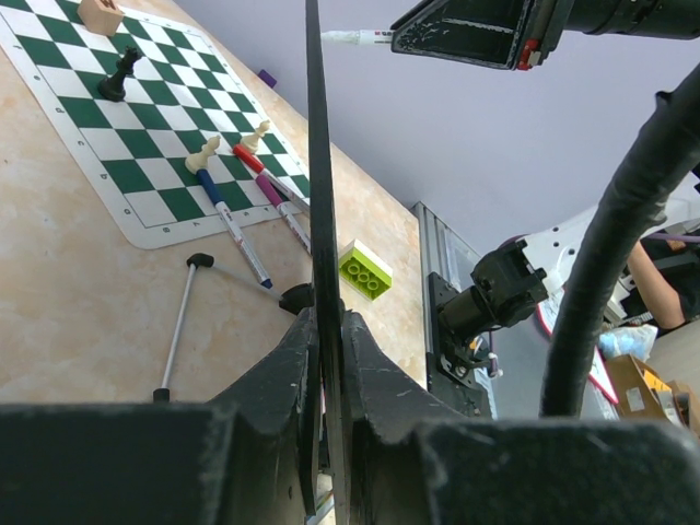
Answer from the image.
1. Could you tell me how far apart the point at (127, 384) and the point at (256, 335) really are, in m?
~0.128 metres
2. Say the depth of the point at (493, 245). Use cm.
~97.4 centimetres
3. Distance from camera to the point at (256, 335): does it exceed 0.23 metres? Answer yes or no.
yes
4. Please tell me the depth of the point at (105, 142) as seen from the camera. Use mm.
~414 millimetres
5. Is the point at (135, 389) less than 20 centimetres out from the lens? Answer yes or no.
no
